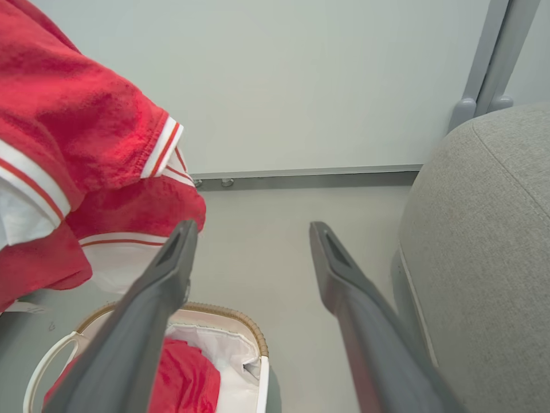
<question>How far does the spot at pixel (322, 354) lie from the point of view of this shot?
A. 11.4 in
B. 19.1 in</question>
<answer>B</answer>
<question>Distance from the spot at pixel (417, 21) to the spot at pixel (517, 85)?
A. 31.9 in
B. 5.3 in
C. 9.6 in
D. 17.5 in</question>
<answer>C</answer>
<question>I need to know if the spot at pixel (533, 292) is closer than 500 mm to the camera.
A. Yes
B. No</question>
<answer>A</answer>
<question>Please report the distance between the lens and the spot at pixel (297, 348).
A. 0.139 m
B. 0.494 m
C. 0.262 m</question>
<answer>B</answer>
